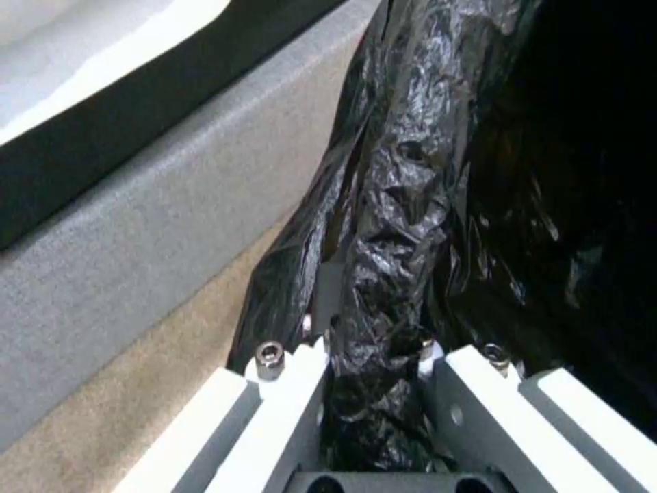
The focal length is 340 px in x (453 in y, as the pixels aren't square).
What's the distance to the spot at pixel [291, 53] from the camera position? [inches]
around 14.6 inches
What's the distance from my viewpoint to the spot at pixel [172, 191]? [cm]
around 32.0 centimetres
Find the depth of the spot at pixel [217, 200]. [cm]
around 37.3 centimetres
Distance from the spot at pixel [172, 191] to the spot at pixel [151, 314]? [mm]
around 138 millimetres
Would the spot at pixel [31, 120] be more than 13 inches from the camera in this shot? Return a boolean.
false
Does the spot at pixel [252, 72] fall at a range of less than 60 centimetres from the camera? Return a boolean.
true
